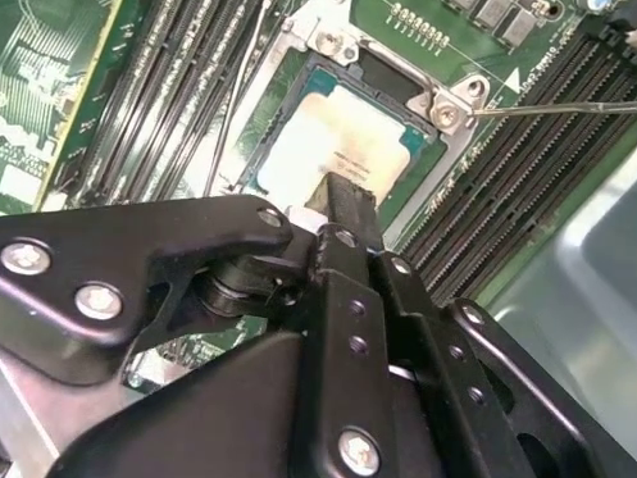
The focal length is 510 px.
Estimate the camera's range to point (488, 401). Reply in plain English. 8.6 centimetres from the camera.
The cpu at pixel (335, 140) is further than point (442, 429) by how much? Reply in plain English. 9.5 centimetres.
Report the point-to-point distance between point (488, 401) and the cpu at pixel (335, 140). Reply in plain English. I'd say 11.1 centimetres.
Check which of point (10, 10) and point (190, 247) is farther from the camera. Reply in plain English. The more distant is point (10, 10).
